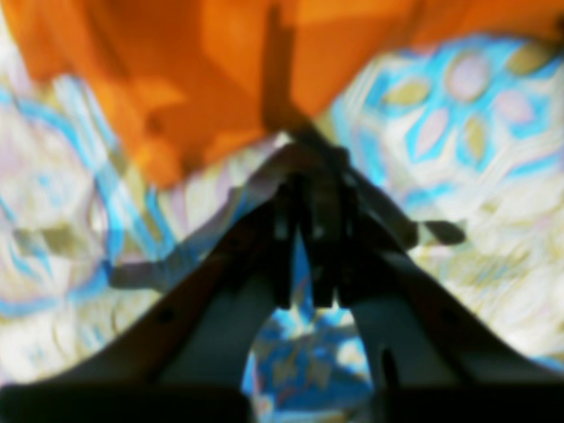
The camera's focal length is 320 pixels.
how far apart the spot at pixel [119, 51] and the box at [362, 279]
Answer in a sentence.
I can't tell, because I don't see any box.

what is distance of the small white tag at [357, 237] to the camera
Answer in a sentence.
There isn't a small white tag in this view.

